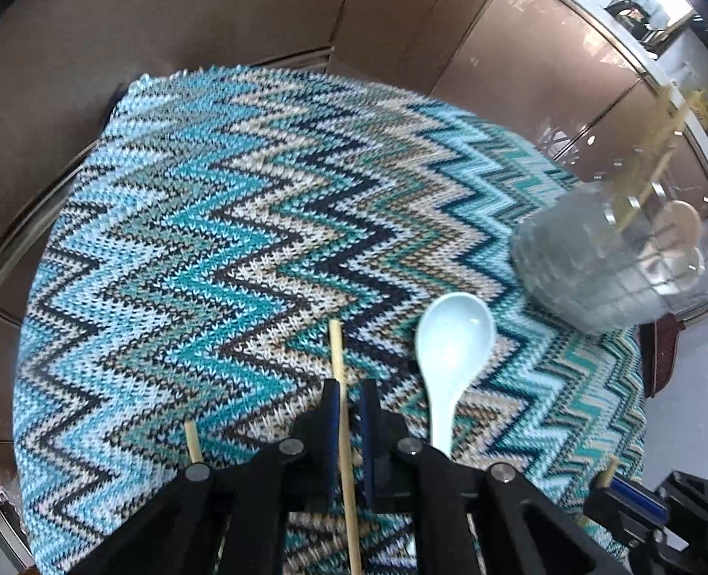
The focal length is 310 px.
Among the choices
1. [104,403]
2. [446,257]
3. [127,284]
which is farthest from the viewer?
[446,257]

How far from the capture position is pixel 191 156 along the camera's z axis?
0.167m

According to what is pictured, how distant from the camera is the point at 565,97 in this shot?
0.577m

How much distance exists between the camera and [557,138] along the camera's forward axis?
0.683m

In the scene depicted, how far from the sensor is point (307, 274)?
6.33 inches

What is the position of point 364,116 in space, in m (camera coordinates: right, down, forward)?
(0.009, -0.141, 0.222)

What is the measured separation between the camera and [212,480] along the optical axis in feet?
0.204

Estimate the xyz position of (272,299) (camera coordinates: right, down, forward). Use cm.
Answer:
(-4.1, 0.6, 15.1)

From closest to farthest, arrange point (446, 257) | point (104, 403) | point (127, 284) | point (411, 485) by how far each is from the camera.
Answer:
point (411, 485)
point (104, 403)
point (127, 284)
point (446, 257)

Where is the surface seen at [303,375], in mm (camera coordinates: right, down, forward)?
(-25, 43, 142)

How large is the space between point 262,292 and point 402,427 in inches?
3.77

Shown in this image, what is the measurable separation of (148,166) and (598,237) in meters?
0.289

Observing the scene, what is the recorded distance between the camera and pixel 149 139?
162 mm

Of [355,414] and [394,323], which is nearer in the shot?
[355,414]

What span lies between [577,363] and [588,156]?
82.4cm

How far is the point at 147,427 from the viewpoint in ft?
0.358

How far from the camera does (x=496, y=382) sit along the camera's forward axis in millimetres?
171

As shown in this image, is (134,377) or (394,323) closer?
(134,377)

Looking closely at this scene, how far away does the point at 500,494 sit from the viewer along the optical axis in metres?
0.058

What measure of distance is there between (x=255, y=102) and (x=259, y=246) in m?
0.136

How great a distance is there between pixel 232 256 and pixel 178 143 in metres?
0.103

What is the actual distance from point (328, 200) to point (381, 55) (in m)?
0.511

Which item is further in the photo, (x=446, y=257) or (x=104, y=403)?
(x=446, y=257)
